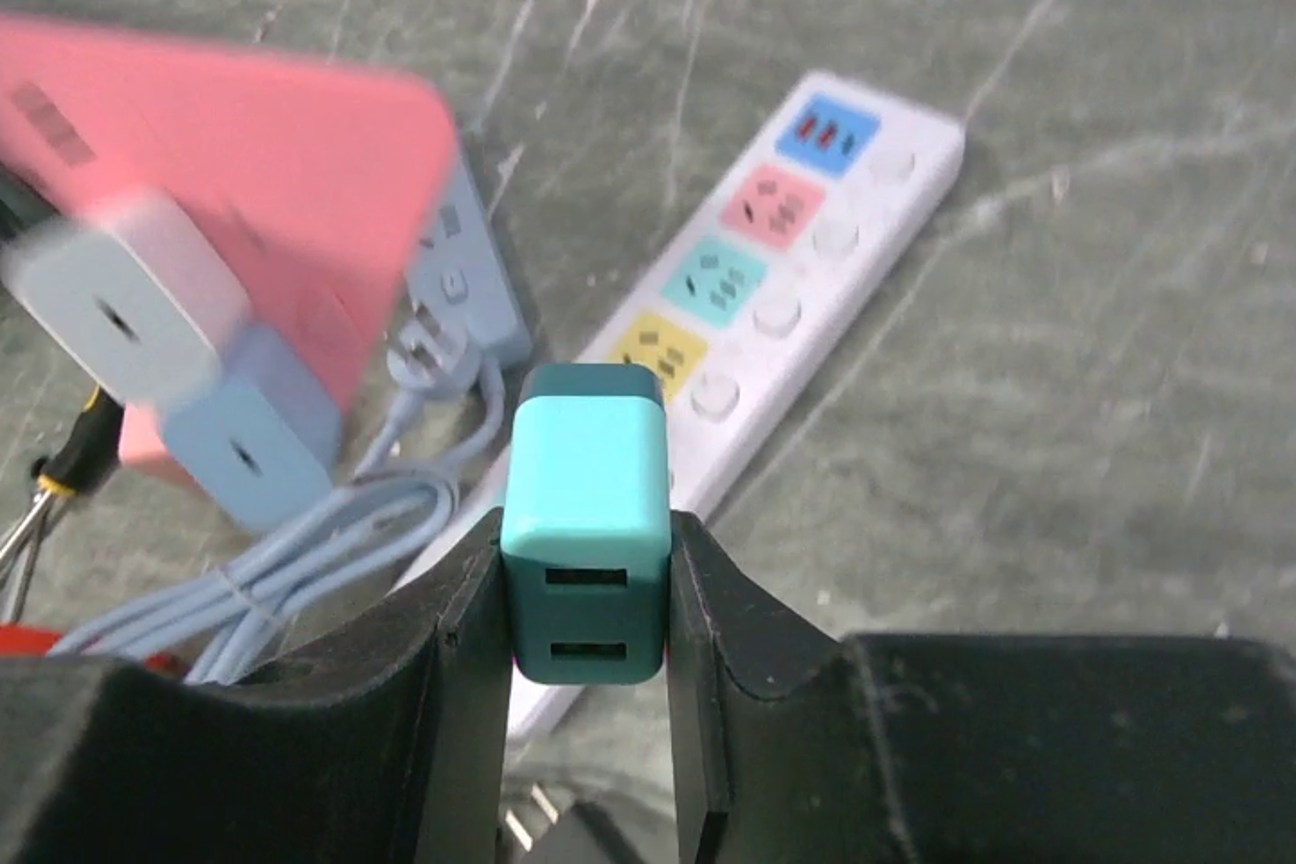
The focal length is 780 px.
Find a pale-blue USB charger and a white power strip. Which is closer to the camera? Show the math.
Pale-blue USB charger: pixel (584, 499), depth: about 11.8 cm
White power strip: pixel (749, 297), depth: about 31.4 cm
Compare the depths: 11.8 < 31.4
Answer: pale-blue USB charger
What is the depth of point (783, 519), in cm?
30.8
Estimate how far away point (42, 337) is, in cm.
44.7
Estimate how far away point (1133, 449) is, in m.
0.288
